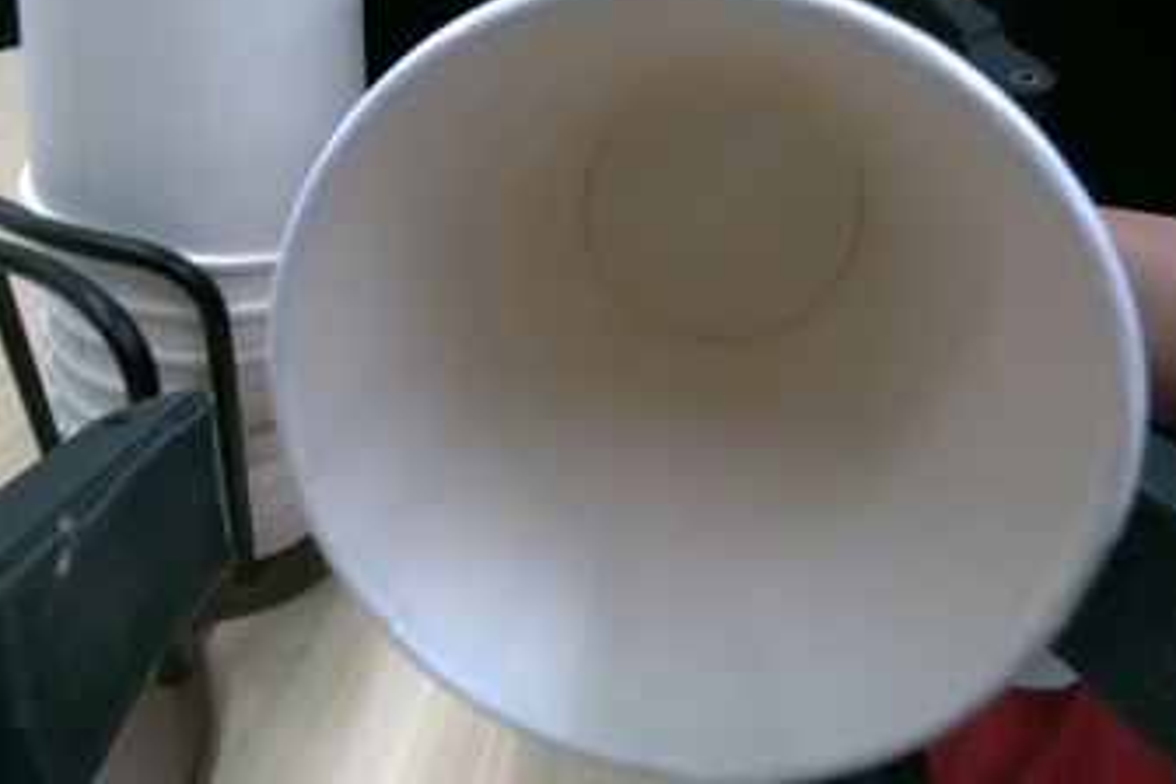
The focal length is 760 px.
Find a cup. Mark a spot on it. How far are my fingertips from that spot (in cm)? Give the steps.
Where the fingertips would meet: pixel (580, 414), depth: about 11.4 cm
Cup: pixel (719, 379), depth: about 15.6 cm
Ahead = object depth - fingertip depth = 15.6 - 11.4 = 4.2 cm
Right of the fingertips: about 3.2 cm
Down from the fingertips: about -0.4 cm
Distance = sqrt(ahead^2 + right^2 + down^2) = sqrt(4.2^2 + 3.2^2 + (-0.4)^2) = 5.3 cm
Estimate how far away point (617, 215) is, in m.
0.159
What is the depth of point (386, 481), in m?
0.105
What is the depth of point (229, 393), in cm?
19.2
